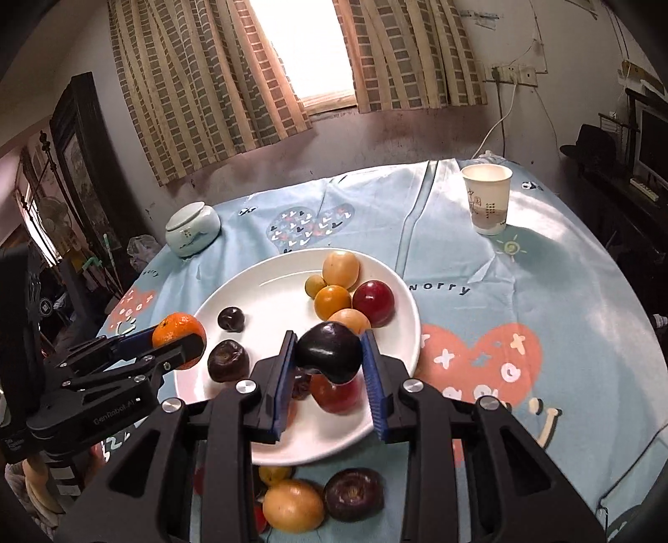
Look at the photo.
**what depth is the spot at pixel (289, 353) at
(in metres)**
about 0.103 metres

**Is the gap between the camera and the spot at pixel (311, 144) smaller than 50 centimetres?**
no

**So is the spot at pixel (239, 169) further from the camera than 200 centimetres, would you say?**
no

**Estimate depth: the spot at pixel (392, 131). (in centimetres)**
about 88.2 centimetres

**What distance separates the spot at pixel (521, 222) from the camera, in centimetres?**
about 28.4 centimetres

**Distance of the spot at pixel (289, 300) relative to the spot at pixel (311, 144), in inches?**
about 34.4 inches

